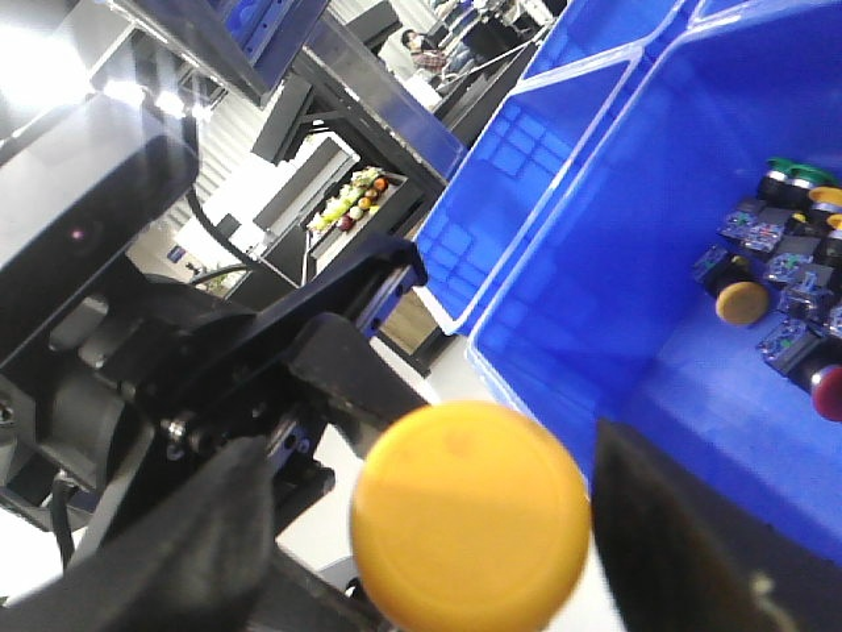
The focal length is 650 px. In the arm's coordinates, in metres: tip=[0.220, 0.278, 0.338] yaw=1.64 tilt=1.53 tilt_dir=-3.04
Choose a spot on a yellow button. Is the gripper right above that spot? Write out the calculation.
Yellow button: at (471, 507)
Spot straight below the gripper: (433, 479)
Error right in the image ≈ 0.010 m
Error up in the image ≈ -0.017 m
Image right, in the arm's axes = (cos(yaw), sin(yaw)) = (cos(1.64), sin(1.64)) = (-0.069, 0.998)
Image up, in the arm's axes = (-sin(yaw), cos(yaw)) = (-0.998, -0.069)
Move = error right * image right + error up * image up = 0.010 * (-0.069, 0.998) + (-0.017) * (-0.998, -0.069) = (0.016, 0.011) m
Target = tip + move = (0.220, 0.278) + (0.016, 0.011) = (0.236, 0.289) m
Length of the move = sqrt(0.016^2 + 0.011^2) = 0.019 m
Lined up (within 0.02 m)? 0.019 < 0.02, so yes
